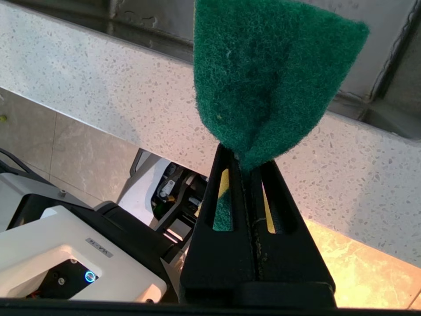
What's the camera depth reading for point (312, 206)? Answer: 27.3 centimetres.
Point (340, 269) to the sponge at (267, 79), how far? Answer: 134.5 centimetres.
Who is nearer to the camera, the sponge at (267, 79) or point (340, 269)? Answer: The sponge at (267, 79).
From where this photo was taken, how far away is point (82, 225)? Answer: 39.8 centimetres.
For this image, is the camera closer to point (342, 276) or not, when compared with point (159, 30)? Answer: No.
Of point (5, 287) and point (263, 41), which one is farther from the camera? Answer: Point (5, 287).
